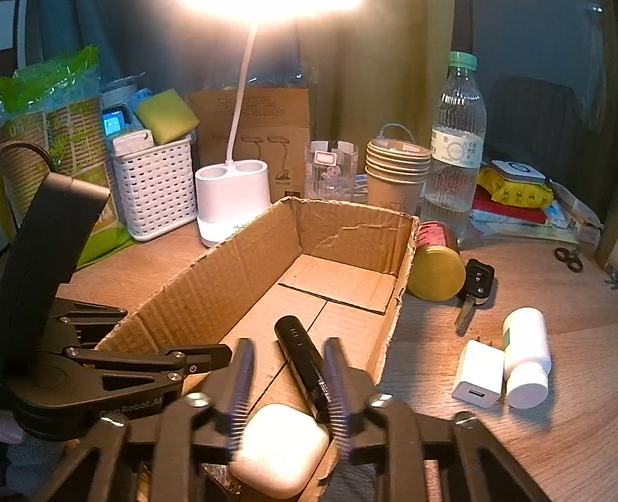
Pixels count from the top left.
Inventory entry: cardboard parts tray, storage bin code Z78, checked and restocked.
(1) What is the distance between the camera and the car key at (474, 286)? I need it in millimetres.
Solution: 249
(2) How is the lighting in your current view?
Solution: A bright lamp at the top of the view is overexposed and lights the table, while the background is dimmer.
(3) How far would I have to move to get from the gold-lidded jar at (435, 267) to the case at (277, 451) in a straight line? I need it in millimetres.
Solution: 193
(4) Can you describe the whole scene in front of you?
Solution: I'm looking at a wooden table with an open cardboard box that holds a black cylindrical object and a pale rounded case. Behind it are a white lamp, a white basket, a stack of paper cups and a clear plastic bottle with a green cap. To the right are a jar on its side, a car key, a white charger and a white bottle.
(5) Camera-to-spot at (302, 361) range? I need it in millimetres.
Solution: 168
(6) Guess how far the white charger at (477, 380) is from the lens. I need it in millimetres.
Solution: 158
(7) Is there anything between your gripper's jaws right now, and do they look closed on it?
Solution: A black cylindrical object and a pale rounded case lie in the box between or near my open jaws, but I don't appear to be gripping either one.
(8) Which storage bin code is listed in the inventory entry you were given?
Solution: The storage bin code listed is Z78.
